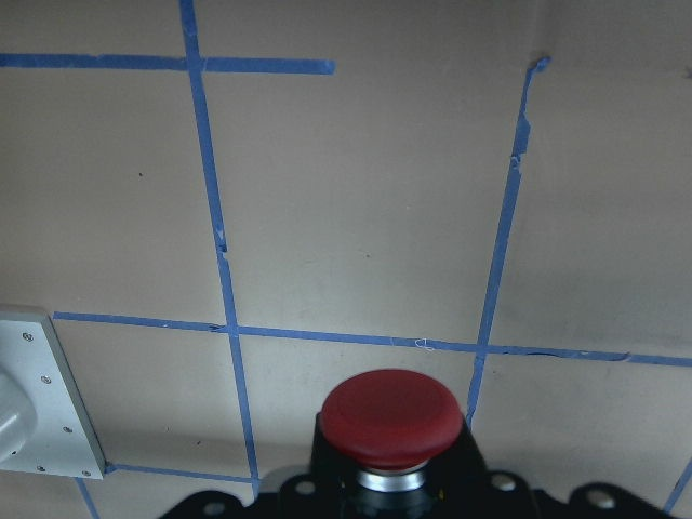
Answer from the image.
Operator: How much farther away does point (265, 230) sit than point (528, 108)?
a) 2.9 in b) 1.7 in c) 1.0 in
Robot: a)
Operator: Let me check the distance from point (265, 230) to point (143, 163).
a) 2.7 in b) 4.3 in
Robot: b)
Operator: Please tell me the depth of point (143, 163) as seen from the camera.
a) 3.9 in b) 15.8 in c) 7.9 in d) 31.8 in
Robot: b)
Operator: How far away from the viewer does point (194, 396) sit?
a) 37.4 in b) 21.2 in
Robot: b)
